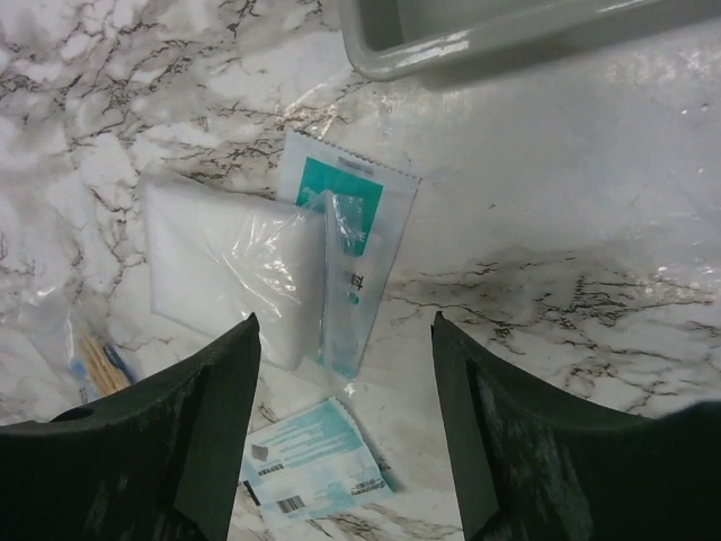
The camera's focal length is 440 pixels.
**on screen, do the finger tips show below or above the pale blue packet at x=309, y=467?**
above

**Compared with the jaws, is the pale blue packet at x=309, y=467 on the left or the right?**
left

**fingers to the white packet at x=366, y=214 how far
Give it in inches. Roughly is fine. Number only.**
2

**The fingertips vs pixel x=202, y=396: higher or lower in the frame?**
higher

